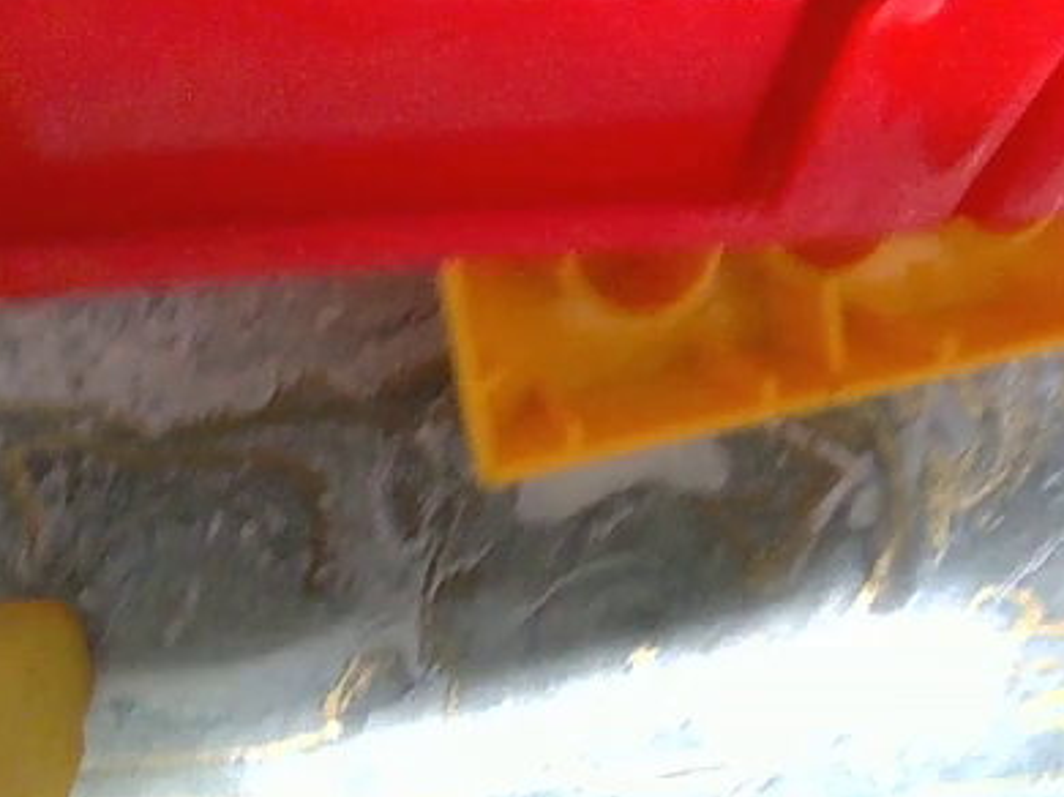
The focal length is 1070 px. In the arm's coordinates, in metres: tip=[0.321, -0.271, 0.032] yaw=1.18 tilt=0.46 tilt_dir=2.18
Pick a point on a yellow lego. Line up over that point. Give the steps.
Yellow lego: pixel (593, 356)
Going straight down, the gripper lands at: (579, 596)
Gap right in the picture ≈ -0.004 m
Gap up in the picture ≈ 0.029 m
Picture right, in the arm's axes = (cos(yaw), sin(yaw)) = (cos(1.18), sin(1.18)) = (0.381, 0.925)
Picture up, in the arm's axes = (-sin(yaw), cos(yaw)) = (-0.925, 0.381)
Move = gap right · picture right + gap up · picture up = -0.004 · (0.381, 0.925) + 0.029 · (-0.925, 0.381) = (-0.028, 0.007) m
New position = tip + move = (0.321, -0.271) + (-0.028, 0.007) = (0.293, -0.264) m
Distance to move = √((-0.028)² + 0.007²) = 0.029 m
Lined up before the move (within 0.02 m)? 0.029 ≥ 0.02, so no
